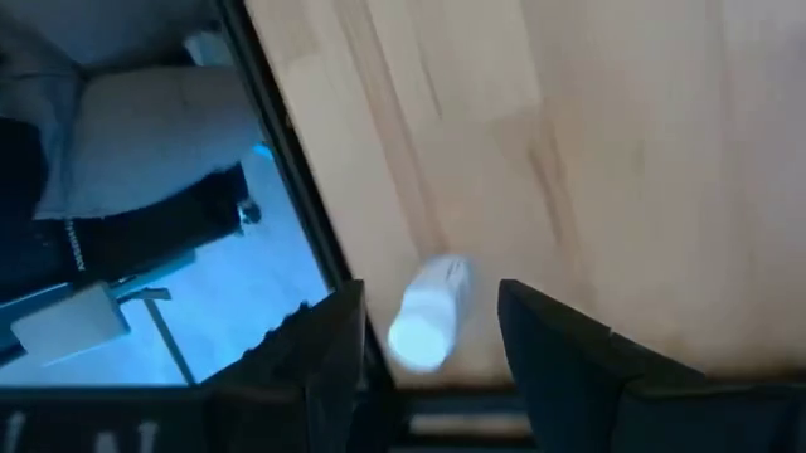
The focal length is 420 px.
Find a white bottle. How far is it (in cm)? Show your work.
Pixel: (428, 318)
Endpoints: (402, 299), (460, 323)
Apparent span = √((460 - 402)² + (323 - 299)²) = 63 px
Real span ≈ 4.1 cm
Depth = focal length × real span / apparent span = 420 × 4.1 / 63 = 27.3 cm
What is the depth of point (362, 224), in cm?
35.5
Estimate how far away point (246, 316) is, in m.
1.611
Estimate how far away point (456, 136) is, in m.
0.296
